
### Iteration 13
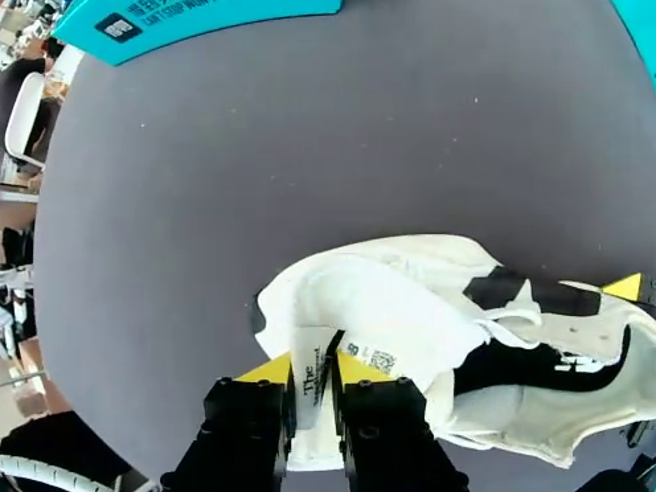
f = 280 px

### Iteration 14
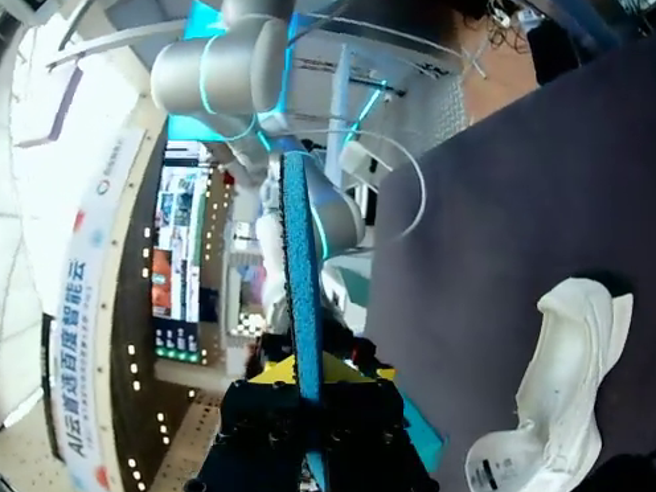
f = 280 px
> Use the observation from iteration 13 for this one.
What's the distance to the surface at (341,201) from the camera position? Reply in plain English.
The surface at (341,201) appears at a camera distance of 19.7 centimeters.
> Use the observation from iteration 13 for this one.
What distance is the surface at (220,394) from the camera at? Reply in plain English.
The image puts the surface at (220,394) at a depth of 7.8 centimeters.
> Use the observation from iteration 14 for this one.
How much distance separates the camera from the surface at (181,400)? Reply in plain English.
Looking through the camera, the surface at (181,400) is about 620.3 centimeters away.
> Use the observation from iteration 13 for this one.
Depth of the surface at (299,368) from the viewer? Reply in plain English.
The z-distance from the camera to the surface at (299,368) is 10.4 centimeters.
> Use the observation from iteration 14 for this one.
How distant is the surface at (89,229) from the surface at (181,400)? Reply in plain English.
The distance separating the surface at (181,400) and the surface at (89,229) is roughly 519.6 centimeters.
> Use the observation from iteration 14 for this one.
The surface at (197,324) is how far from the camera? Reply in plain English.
The surface at (197,324) sits 681.5 centimeters from the camera.
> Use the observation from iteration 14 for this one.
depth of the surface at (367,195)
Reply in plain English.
From where the picture was taken, the surface at (367,195) is about 305.3 centimeters away.
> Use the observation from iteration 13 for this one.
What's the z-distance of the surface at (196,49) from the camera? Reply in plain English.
Seen from the camera, the surface at (196,49) lies at a depth of 23.3 centimeters.
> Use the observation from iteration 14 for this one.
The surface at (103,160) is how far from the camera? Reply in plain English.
The surface at (103,160) lies at roughly 494.0 centimeters from the camera.
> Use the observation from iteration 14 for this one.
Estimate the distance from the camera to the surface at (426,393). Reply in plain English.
The estimated depth of the surface at (426,393) from the camera is 54.7 centimeters.
